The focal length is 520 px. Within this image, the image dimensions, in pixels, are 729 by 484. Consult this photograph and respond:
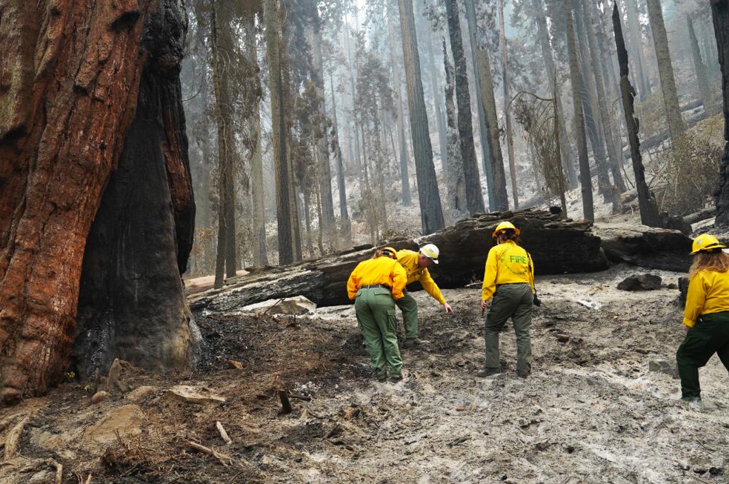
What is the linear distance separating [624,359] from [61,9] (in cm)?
697

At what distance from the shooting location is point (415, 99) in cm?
1971

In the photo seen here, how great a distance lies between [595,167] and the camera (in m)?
29.4

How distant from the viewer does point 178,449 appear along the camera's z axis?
366 centimetres

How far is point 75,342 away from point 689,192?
620 inches

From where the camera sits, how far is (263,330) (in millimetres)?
7224

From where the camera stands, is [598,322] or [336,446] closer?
[336,446]

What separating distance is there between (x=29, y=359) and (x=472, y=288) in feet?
22.5

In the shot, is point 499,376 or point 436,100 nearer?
point 499,376

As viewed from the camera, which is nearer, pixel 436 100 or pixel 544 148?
pixel 544 148

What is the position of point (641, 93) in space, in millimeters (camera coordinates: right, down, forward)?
(19588, -10527, 38113)

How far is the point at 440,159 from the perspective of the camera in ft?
153

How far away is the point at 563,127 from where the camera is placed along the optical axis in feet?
59.0

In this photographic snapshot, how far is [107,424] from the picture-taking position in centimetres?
392

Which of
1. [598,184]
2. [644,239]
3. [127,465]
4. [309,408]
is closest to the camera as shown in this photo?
[127,465]

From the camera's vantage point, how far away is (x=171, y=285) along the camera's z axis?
5.76 meters

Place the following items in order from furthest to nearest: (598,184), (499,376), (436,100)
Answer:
(436,100) → (598,184) → (499,376)

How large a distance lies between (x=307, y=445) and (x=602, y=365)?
343 centimetres

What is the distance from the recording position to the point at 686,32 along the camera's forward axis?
1846 inches

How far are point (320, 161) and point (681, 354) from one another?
76.3 ft

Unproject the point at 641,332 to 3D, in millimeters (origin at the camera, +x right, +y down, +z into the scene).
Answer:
(3316, 1090, 6420)

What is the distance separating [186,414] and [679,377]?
14.9 feet

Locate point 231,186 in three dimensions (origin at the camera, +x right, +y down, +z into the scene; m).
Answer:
(-2.75, -1.15, 10.52)
